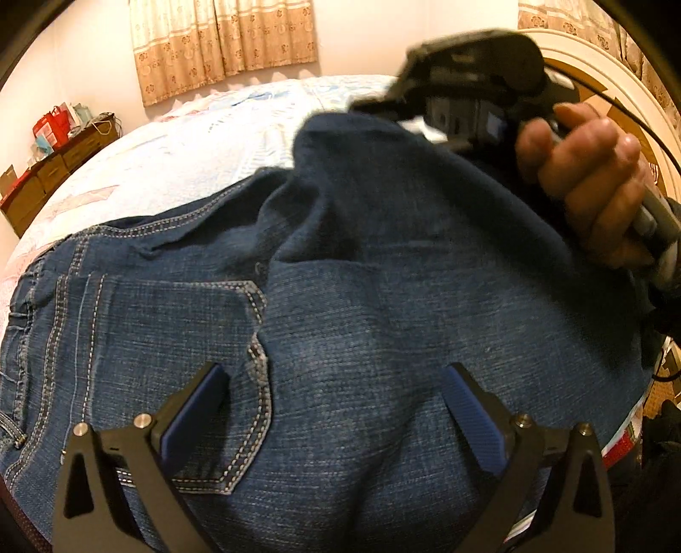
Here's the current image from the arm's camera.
[request] Distance of the back pocket from the lens, in inches? Reply in plain English.
[reply] The estimated depth of the back pocket from the camera is 4.0 inches.
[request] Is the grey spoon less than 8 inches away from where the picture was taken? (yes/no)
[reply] I can't tell, because I don't see any grey spoon.
